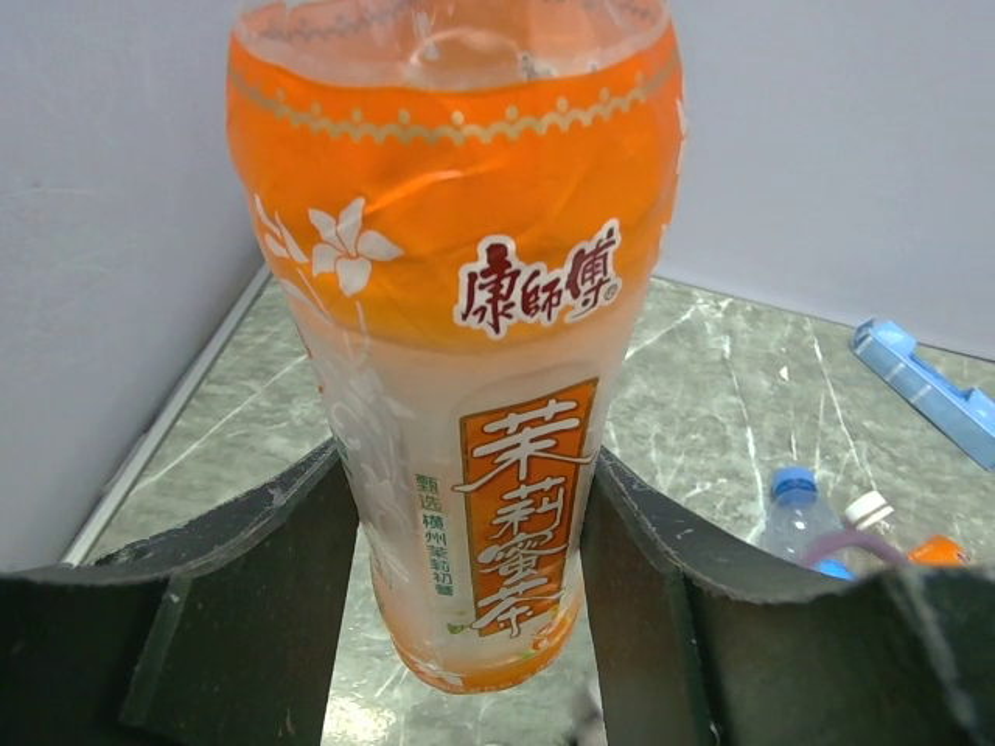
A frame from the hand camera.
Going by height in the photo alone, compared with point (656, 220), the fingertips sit lower.
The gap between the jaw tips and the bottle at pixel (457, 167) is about 4 in.
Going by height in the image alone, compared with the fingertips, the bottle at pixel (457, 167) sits higher.
